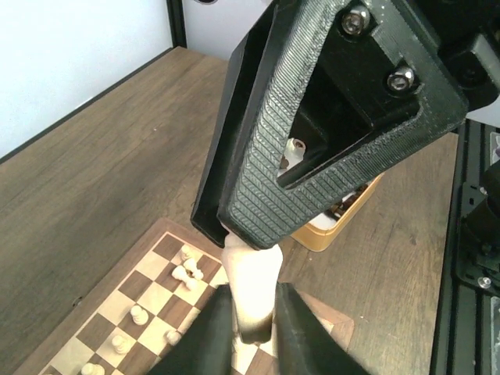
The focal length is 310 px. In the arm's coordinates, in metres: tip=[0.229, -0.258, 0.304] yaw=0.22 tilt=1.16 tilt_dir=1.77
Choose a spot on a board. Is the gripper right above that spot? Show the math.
Board: pixel (141, 280)
Going straight down, the gripper lands at: (255, 301)
Error right in the picture ≈ -0.127 m
Error up in the picture ≈ 0.129 m
Picture right, in the arm's axes = (cos(yaw), sin(yaw)) = (cos(0.22), sin(0.22)) = (0.976, 0.218)
Picture up, in the arm's axes = (-sin(yaw), cos(yaw)) = (-0.218, 0.976)
Move = error right · picture right + error up · picture up = -0.127 · (0.976, 0.218) + 0.129 · (-0.218, 0.976) = (-0.152, 0.098) m
Target = tip + move = (0.229, -0.258) + (-0.152, 0.098) = (0.077, -0.160) m
Length of the move = √((-0.152)² + 0.098²) = 0.181 m
Lined up (within 0.02 m)? 0.181 ≥ 0.02, so no
